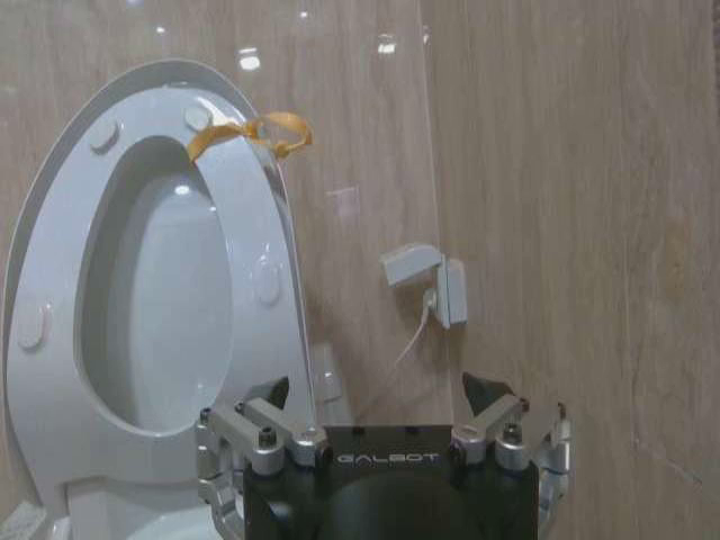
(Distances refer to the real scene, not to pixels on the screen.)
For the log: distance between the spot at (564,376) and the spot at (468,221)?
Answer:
30.6 centimeters.
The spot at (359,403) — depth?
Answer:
87.2 centimeters.
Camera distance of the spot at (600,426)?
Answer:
36.3 centimeters.
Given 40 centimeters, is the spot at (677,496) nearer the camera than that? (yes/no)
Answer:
Yes.
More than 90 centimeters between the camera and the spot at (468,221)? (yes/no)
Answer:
No.
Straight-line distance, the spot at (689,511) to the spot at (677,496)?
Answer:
0.9 centimeters.
